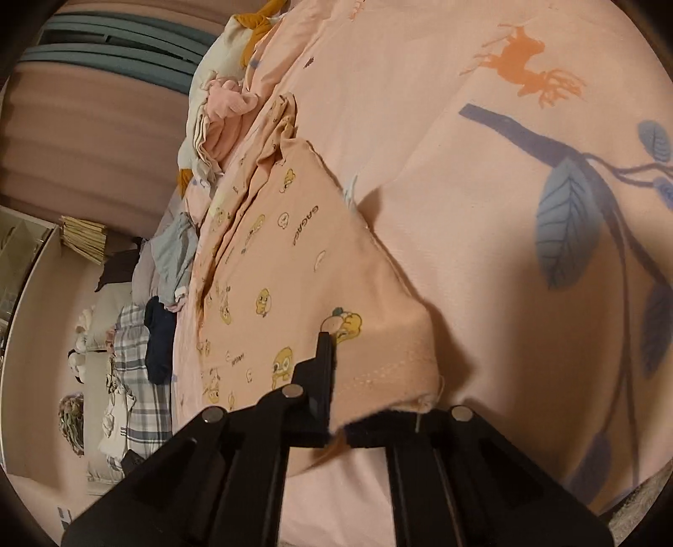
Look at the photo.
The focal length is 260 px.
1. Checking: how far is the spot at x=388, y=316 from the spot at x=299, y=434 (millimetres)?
54 millimetres.
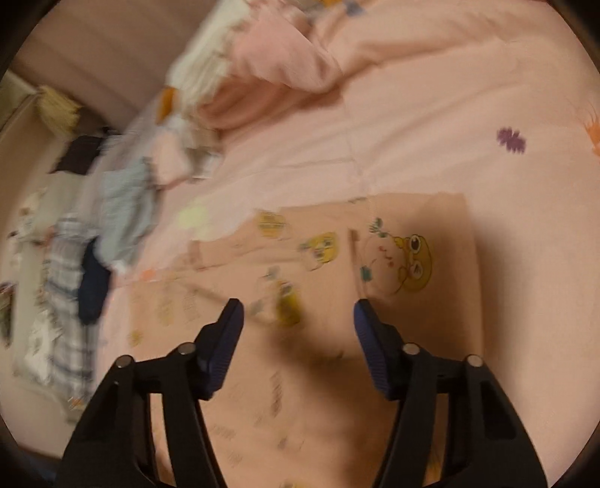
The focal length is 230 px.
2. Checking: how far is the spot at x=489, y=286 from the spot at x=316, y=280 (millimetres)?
108 millimetres.
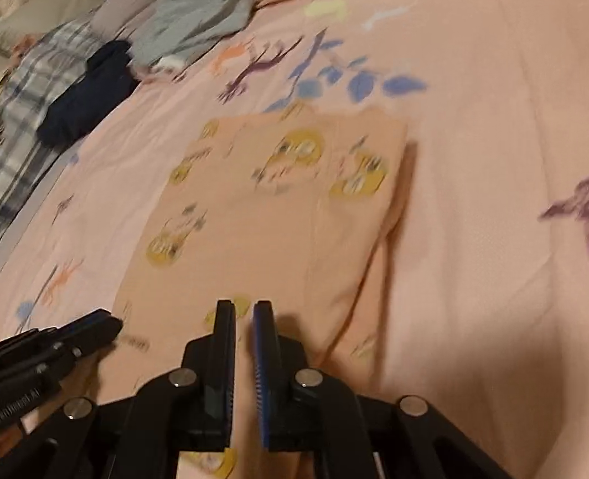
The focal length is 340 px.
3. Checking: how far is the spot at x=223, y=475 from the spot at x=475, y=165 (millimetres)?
190 millimetres.
